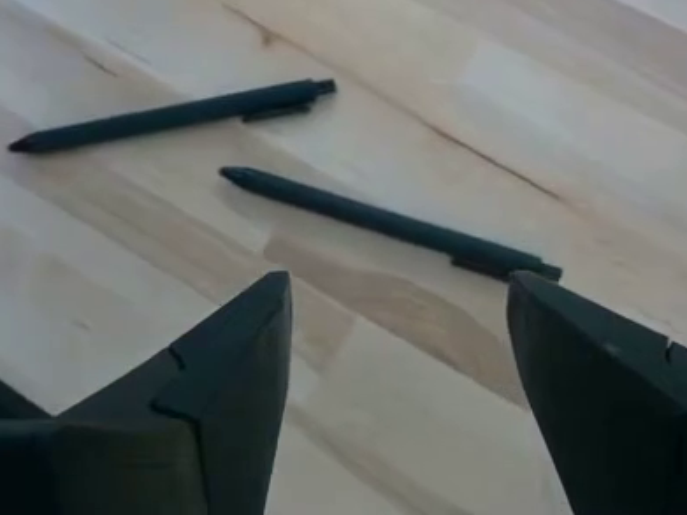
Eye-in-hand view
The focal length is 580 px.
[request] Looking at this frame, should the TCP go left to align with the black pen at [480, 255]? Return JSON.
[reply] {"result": false}
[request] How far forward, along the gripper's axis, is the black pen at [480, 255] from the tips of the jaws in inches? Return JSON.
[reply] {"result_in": 4.5}
